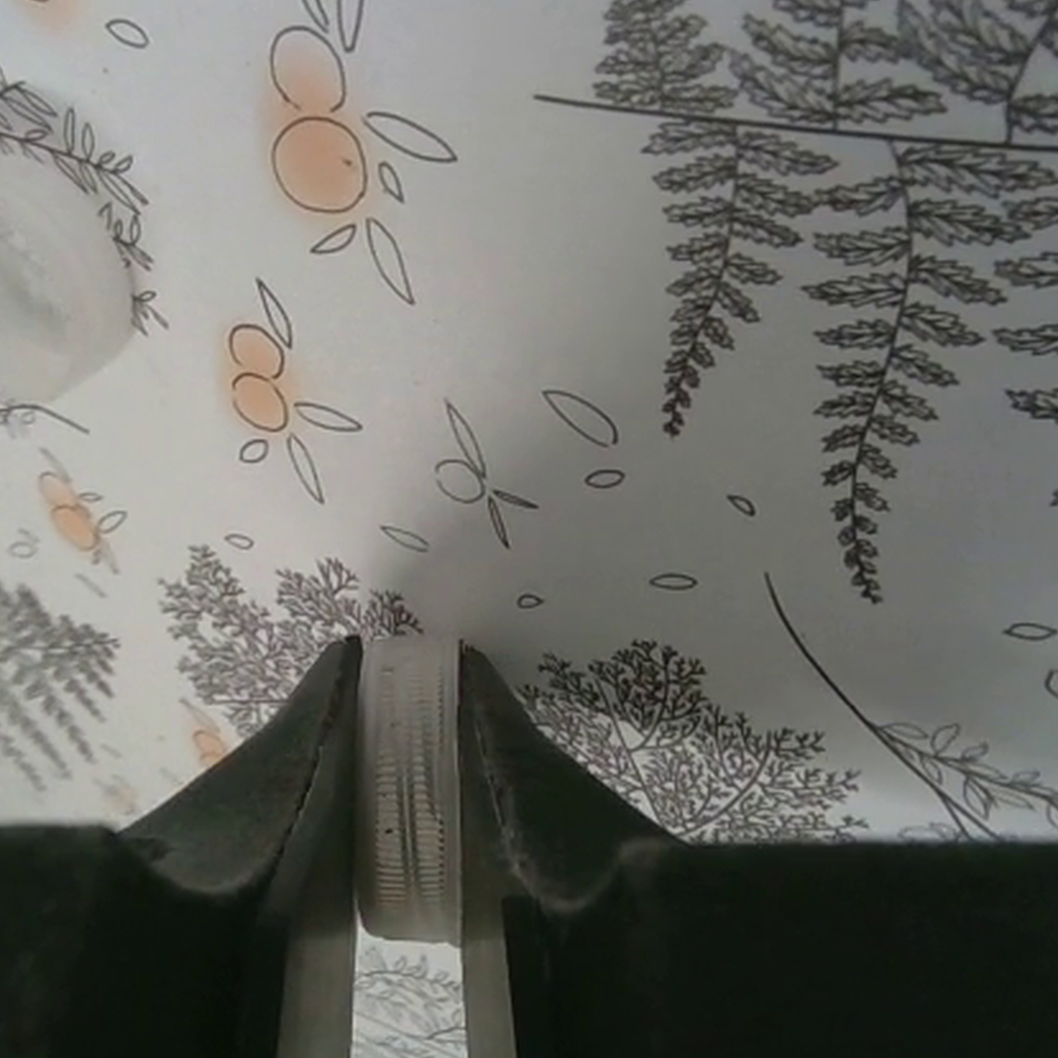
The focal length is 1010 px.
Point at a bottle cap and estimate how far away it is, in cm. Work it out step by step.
Pixel: (412, 826)
Edges: (408, 640), (408, 939)
Span in the image = 939 - 640 = 299 px
Actual span ~ 3.9 cm
Depth = focal length * actual span / span in the image = 1010 * 3.9 / 299 = 13.2 cm
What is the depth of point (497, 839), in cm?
8.0
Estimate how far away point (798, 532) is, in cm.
10.9
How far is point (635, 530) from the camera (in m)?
0.12
